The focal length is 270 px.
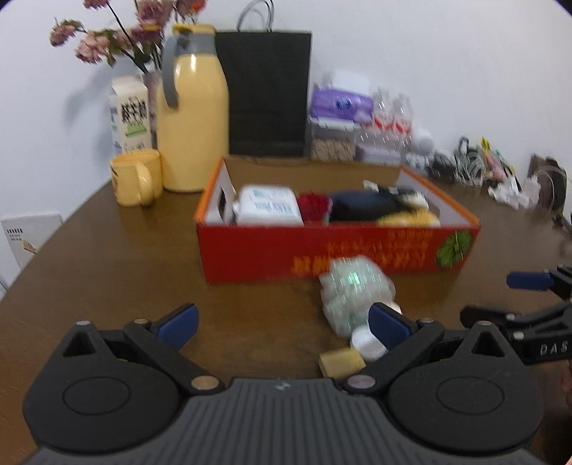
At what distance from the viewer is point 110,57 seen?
358mm

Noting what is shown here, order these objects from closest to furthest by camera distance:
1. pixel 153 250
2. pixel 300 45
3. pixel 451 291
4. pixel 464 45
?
pixel 451 291
pixel 153 250
pixel 300 45
pixel 464 45

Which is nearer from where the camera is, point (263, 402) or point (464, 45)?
point (263, 402)

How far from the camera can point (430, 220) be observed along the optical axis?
0.292 metres

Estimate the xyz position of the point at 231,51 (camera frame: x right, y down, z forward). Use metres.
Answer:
(-0.113, -0.401, 0.462)

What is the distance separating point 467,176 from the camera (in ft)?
2.203

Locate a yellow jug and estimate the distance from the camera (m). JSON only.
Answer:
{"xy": [192, 114], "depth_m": 0.393}

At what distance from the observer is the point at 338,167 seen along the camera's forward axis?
441 mm

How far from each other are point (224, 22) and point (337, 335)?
0.703 m

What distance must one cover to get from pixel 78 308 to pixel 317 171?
1.318 feet

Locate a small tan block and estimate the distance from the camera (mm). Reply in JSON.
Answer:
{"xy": [339, 361], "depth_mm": 182}

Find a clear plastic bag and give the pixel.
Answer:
(352, 293)

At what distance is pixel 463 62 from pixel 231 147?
0.776 metres

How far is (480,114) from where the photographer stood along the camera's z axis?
654 millimetres

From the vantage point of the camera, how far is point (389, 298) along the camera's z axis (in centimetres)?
20.5

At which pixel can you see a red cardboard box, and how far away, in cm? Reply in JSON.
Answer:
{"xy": [321, 250], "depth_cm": 24.9}

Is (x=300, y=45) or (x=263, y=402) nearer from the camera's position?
(x=263, y=402)

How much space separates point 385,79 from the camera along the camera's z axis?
0.601 metres

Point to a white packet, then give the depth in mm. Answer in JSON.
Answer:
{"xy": [267, 206], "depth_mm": 259}

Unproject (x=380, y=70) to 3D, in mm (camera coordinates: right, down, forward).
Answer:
(263, -460, 587)

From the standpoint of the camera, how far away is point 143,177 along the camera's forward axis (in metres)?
0.363

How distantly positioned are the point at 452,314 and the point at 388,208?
14.5cm
